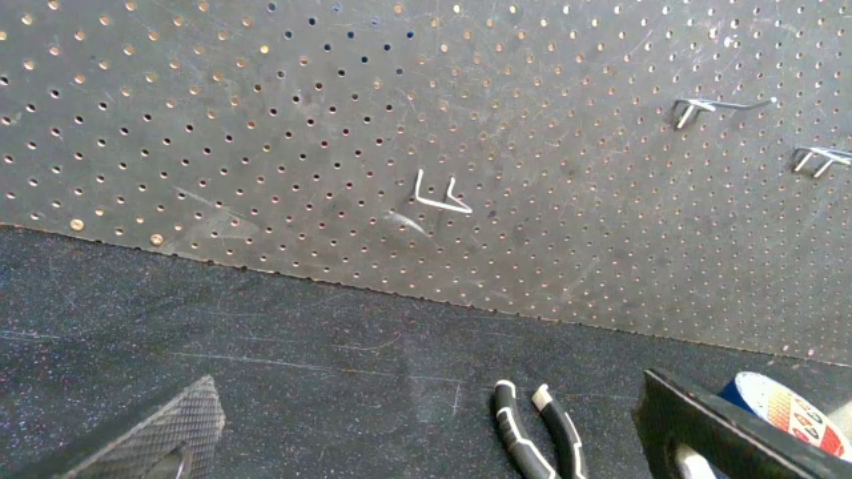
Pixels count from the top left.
Is the tape roll left or right of the gripper, and by how much in m? Roughly is fine. Reply in plain English.
About 0.27 meters right, I think.
how do i move the hand so it points straight at the pliers, left/right and up/down
Give it in m. Roughly is fine. Reply in plain English.
The move is 0.09 meters right and 0.18 meters down.
If the hand keeps moving straight where it points, how far until the fingertips are level with the pliers in m? Roughly is fine. Reply in plain English.
The pliers: 0.14 meters.
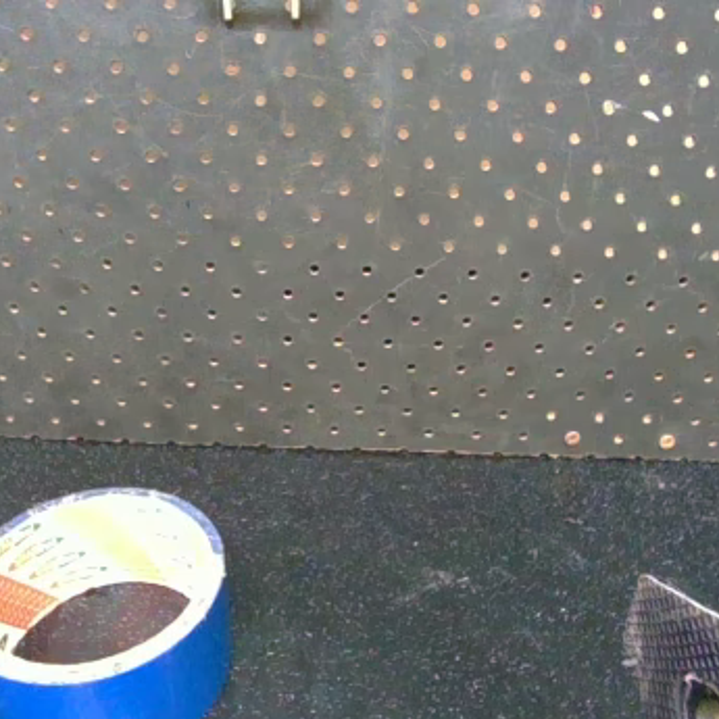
Is the tape roll left or right of the gripper, and by how much in m? Roughly is fine. Reply in plain English.
About 0.08 meters left, I think.
If the hand keeps moving straight where it points, how far until the fingertips are level with the pegboard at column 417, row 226 in m? Roughly is fine. Reply in plain English.
The pegboard: 0.25 meters.
